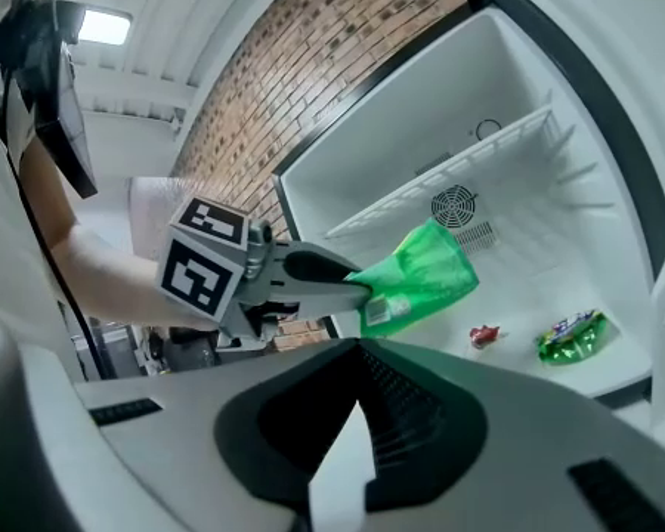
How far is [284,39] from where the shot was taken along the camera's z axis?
2.212 feet

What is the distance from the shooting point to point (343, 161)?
1.117ft

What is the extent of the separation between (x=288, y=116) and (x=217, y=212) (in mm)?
764

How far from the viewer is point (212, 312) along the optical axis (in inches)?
6.95

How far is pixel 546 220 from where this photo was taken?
0.259 meters

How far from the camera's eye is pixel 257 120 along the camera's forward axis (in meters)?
0.864

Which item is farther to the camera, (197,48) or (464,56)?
(197,48)

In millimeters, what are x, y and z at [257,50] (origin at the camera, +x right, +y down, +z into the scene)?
(-411, -1042, 789)

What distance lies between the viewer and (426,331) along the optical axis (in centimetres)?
44.8

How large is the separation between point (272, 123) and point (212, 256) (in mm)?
891

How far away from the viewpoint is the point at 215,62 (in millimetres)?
1015

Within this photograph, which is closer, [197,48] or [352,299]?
[352,299]

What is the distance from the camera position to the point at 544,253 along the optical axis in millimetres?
273

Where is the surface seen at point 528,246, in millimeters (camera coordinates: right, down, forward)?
(320, -21, 289)

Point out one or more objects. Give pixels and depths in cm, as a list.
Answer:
- packet (415, 275): 20.6 cm

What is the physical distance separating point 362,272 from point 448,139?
0.981 ft

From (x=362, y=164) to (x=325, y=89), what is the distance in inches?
19.30

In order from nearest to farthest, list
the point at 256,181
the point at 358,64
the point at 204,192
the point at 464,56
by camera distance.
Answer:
the point at 464,56, the point at 358,64, the point at 256,181, the point at 204,192
